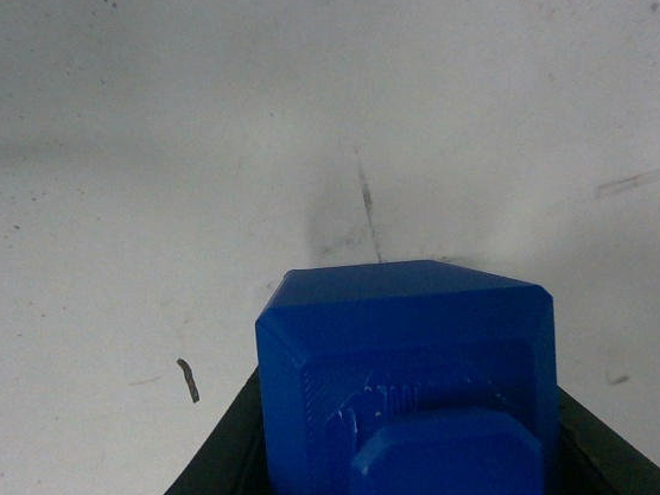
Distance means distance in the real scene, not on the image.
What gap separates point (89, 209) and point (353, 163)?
0.284 feet

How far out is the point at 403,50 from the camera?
157 mm

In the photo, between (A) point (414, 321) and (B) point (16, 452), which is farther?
(B) point (16, 452)

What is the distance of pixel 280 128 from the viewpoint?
6.11 inches

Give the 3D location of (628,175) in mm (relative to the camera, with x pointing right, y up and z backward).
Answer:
(105, 25, -163)

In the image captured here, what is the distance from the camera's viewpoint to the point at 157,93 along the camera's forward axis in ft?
0.500

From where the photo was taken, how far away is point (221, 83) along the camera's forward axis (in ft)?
0.503

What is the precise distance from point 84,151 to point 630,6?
0.621 feet

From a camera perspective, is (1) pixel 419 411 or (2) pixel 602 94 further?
(2) pixel 602 94

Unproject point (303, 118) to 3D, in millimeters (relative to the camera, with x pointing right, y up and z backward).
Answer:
(-9, 42, -156)

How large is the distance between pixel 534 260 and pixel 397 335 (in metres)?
0.115

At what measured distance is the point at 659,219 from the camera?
6.49 inches

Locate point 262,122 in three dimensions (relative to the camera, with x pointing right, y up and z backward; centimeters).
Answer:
(-2.2, 4.1, -15.5)

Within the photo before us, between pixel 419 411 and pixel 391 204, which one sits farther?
pixel 391 204

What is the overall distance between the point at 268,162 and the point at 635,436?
0.536ft

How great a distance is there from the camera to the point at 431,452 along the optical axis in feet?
0.189

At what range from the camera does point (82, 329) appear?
0.154 m

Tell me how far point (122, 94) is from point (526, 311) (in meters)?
0.139

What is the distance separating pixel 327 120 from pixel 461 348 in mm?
108

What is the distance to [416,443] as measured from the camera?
2.26 inches

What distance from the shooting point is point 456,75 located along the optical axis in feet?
0.519
